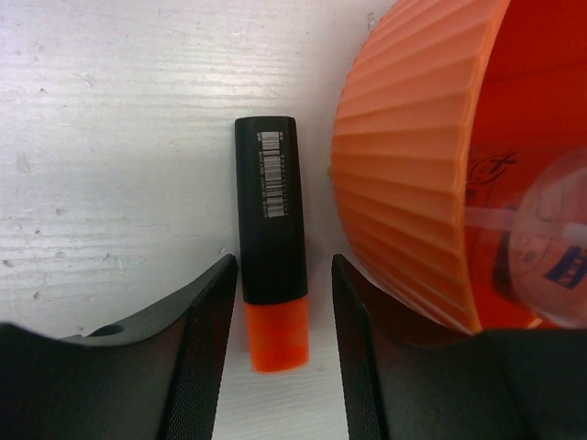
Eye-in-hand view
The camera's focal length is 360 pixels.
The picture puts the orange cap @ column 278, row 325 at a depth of 14 cm.
